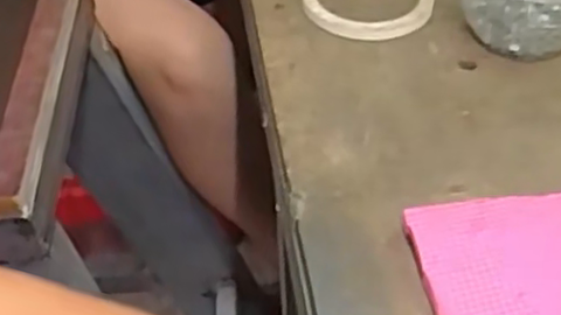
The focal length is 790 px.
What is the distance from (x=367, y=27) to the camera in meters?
0.564

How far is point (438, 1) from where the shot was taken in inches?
23.90

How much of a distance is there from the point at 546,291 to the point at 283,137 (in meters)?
0.188

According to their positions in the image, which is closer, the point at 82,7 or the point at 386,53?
the point at 386,53

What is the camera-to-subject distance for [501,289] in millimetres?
393

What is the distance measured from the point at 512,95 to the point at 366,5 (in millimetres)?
136

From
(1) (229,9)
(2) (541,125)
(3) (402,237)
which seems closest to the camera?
(3) (402,237)

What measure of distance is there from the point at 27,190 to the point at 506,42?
13.36 inches

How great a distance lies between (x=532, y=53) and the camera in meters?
0.539

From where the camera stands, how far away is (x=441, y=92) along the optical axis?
0.520 metres

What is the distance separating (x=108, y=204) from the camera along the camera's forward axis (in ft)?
2.963

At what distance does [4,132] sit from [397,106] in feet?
0.894

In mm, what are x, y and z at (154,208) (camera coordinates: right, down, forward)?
(-137, 56, 893)

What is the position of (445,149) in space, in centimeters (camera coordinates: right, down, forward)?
(10.3, -0.5, 48.4)

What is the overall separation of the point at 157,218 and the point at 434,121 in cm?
47.1

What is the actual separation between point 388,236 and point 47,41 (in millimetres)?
327

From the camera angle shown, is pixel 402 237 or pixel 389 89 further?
pixel 389 89

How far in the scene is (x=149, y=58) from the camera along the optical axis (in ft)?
2.612

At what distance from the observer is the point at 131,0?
32.20 inches

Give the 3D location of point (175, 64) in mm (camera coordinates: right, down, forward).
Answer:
(-102, -92, 795)

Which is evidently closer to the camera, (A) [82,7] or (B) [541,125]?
(B) [541,125]

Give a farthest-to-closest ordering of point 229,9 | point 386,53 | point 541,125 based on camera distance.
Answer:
point 229,9, point 386,53, point 541,125

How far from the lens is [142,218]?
2.967 ft
